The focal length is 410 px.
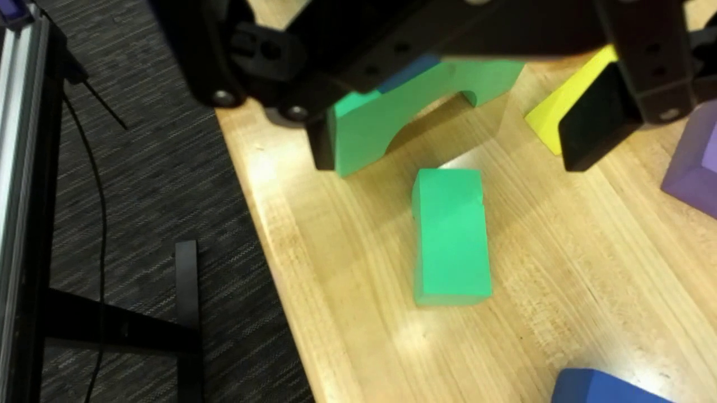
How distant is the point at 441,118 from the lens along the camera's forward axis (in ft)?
1.027

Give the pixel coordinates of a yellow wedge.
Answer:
(566,103)

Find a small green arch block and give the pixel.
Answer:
(453,235)
